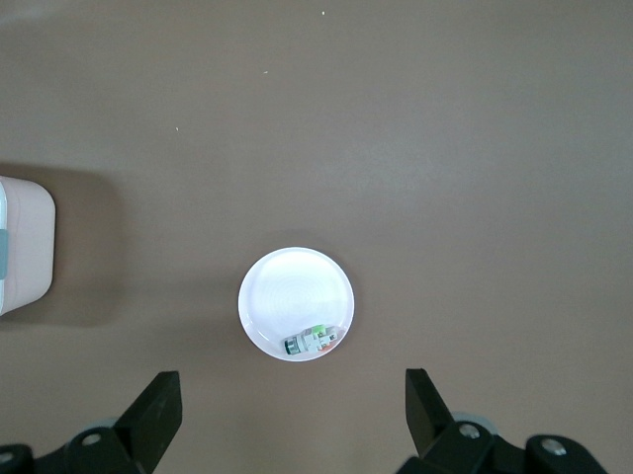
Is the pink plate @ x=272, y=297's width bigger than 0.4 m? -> no
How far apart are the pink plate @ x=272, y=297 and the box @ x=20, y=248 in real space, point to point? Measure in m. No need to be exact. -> 0.37 m
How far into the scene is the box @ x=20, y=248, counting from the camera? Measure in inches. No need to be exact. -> 21 in
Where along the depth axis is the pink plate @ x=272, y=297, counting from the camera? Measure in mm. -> 621 mm
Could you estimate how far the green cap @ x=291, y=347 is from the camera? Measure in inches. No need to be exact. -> 24 in
